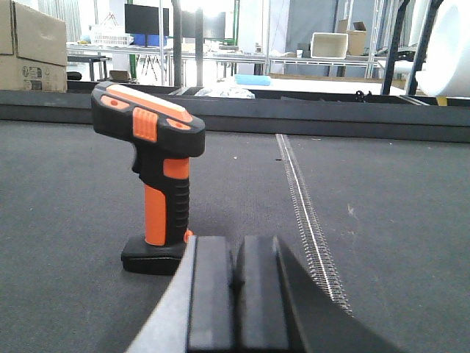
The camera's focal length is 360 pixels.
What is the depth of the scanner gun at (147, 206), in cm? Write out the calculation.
True size ≈ 17.8 cm
Endpoints: (147, 94), (147, 273)
Size in pixels = 273 − 94 = 179 px
Depth = focal length × true size ÷ size in pixels = 360 × 17.8 ÷ 179 = 35.8 cm
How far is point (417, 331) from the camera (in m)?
0.313
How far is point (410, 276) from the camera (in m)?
0.386
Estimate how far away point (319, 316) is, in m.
0.079
